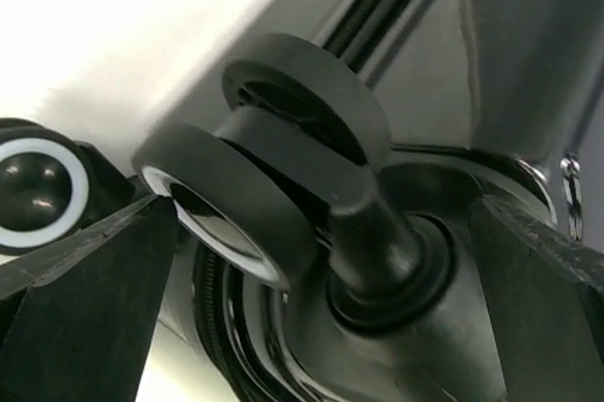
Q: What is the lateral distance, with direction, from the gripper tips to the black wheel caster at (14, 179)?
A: left 14.5 cm
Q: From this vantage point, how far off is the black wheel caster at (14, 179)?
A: 24.9 cm
